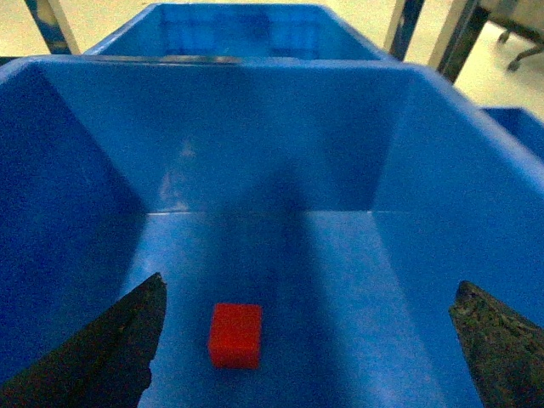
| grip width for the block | 38 millimetres. |
